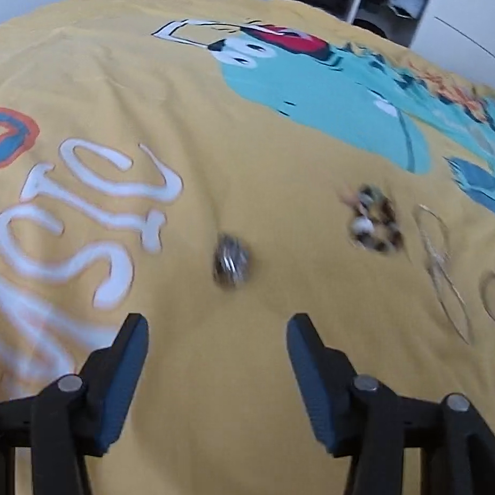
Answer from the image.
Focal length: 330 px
Find the true width of the small silver pendant. Measure in inches.
1 inch

How far is the small silver pendant from me, looking through this camera, in inches?
9 inches

